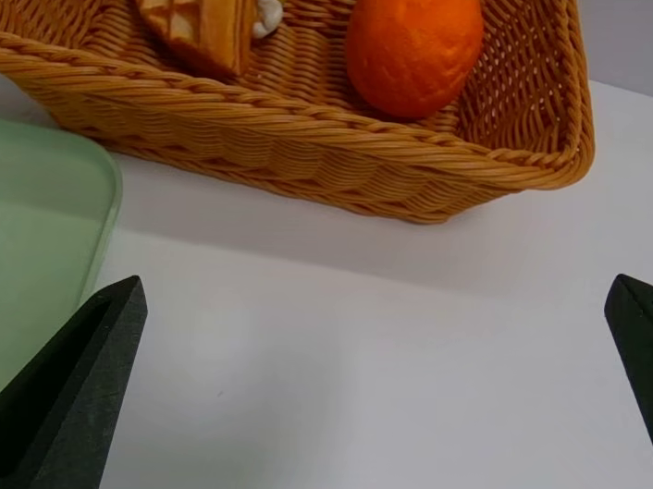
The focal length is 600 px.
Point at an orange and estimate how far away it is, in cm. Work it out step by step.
Location: (413, 33)
Edge pixels: (346, 51), (480, 51)
Span in pixels = 480 - 346 = 134 px
Physical span ≈ 7.1 cm
Distance from the camera = focal length · physical span / span in pixels = 600 · 7.1 / 134 = 31.8 cm
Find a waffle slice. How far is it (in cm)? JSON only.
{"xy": [200, 15], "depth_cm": 30.7}
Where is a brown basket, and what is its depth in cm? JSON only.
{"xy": [282, 133], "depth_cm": 24.4}
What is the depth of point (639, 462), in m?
0.304
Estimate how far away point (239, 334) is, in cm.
29.0
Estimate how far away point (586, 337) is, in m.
0.333
